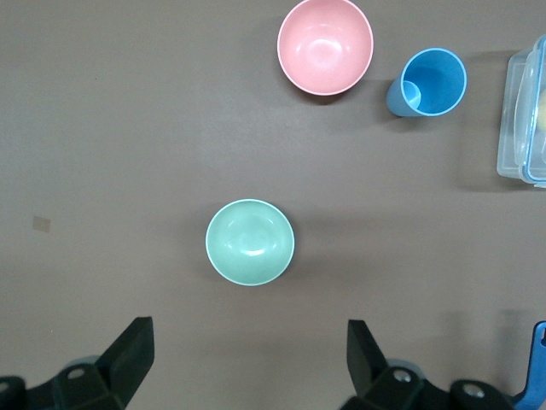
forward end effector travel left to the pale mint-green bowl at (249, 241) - 388mm.
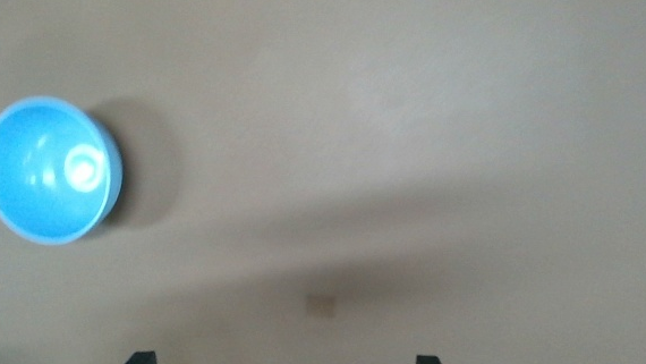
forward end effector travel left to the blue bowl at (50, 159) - 287mm.
